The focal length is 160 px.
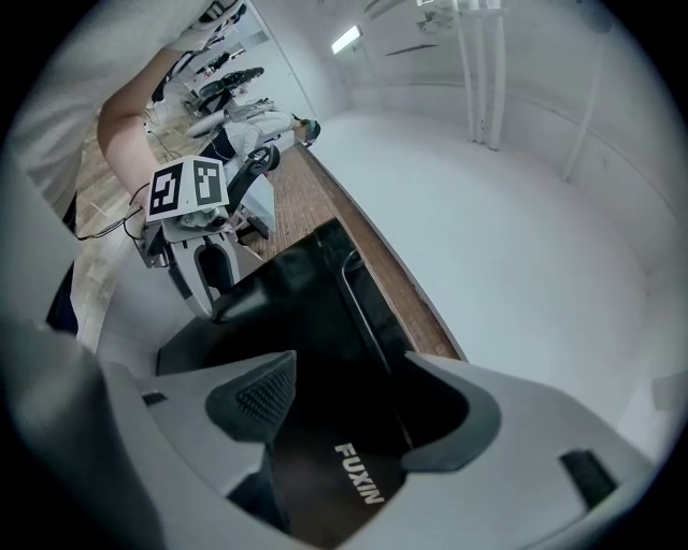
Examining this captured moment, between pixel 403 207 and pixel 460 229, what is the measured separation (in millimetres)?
369

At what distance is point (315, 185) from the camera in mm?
1749

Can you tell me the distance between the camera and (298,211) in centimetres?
159.4

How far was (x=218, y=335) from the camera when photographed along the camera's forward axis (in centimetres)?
16.3

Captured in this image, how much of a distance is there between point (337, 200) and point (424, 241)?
964mm

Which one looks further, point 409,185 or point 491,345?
point 409,185

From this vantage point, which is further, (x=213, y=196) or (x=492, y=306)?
(x=492, y=306)

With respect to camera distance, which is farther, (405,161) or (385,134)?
(385,134)

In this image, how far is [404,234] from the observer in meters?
0.864

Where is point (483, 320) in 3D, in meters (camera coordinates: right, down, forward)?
(0.555, 0.190, 0.543)

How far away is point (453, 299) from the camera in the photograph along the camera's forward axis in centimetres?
62.8

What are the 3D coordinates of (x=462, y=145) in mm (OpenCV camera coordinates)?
(1053, -1188, 1071)

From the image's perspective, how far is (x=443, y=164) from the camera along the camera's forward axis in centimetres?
102.7

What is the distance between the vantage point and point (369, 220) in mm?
1033

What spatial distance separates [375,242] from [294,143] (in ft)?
14.002

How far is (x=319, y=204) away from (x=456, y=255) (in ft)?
4.195

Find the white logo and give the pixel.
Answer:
[358,473]

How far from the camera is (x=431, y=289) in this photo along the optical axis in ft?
2.236
